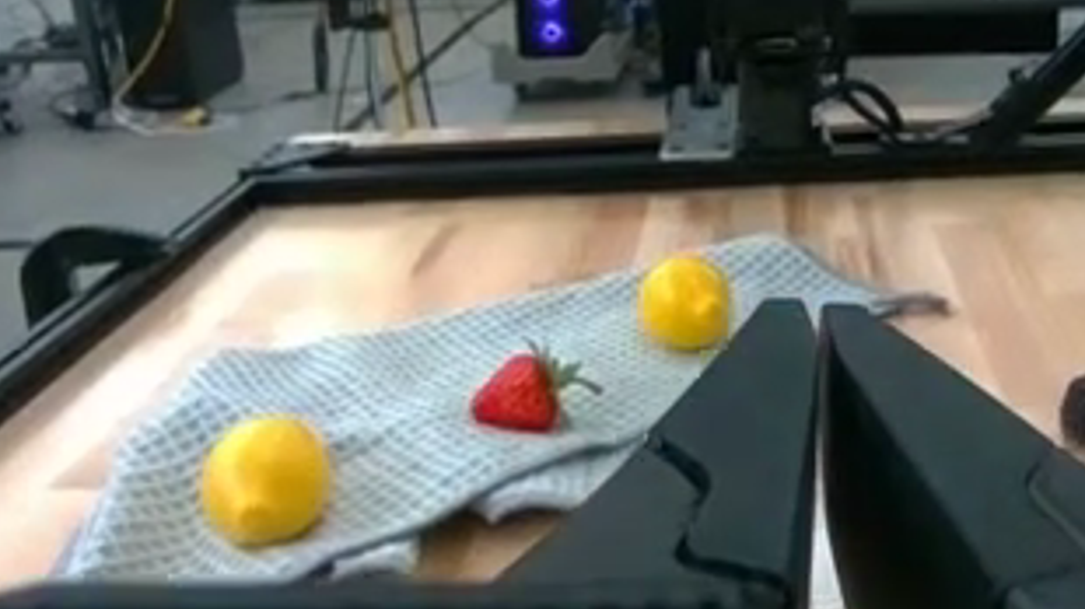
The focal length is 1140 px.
### For an arm entering from the left edge of the camera's view, which of the strawberry at <516, 400> or the yellow toy lemon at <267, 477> is first in line?
The yellow toy lemon.

### Would it be a mistake to describe the yellow toy lemon as being to the left of the strawberry at <516, 400> in this photo?
No.

